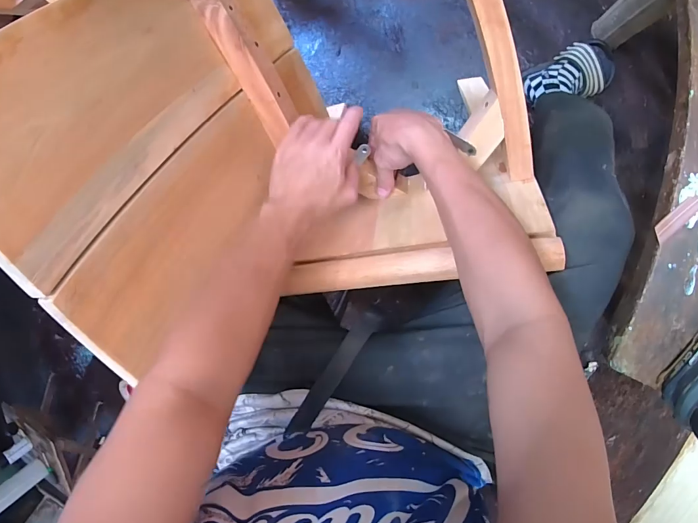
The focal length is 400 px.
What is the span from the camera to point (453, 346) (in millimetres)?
430

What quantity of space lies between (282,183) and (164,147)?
0.136m

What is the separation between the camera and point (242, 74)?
0.442 metres

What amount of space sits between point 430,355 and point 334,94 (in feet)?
2.310

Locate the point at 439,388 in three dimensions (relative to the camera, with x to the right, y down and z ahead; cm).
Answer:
(10.4, 13.5, 42.4)

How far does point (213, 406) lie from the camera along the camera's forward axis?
26.5 cm

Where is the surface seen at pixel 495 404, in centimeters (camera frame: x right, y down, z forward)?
(11.2, 9.8, 27.1)

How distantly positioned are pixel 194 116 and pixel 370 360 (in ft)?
1.067

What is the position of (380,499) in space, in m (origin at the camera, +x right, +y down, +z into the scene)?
(0.032, 0.177, 0.269)

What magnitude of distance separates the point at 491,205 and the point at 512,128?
0.537 ft

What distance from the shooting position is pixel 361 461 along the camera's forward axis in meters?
0.310

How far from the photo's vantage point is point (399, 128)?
0.431 metres

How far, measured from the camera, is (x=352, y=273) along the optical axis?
46.1 cm

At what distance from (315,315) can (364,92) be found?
59.8 centimetres

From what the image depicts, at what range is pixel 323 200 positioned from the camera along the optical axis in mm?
432

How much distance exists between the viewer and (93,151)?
27.3 centimetres

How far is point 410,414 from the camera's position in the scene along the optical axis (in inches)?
16.63
